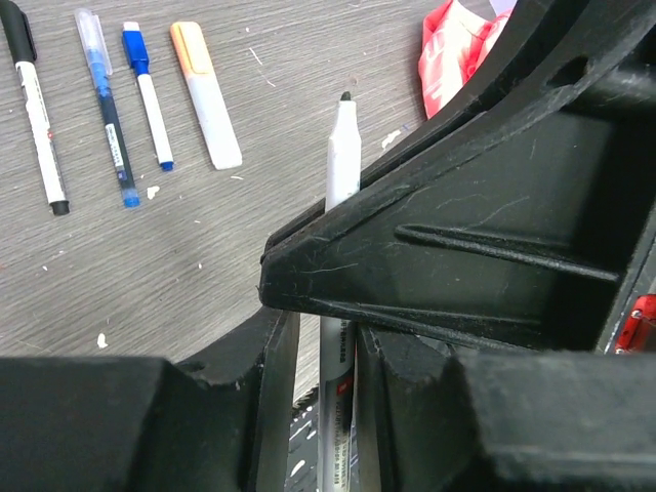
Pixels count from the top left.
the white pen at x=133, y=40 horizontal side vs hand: Left.
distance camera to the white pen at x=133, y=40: 0.287 m.
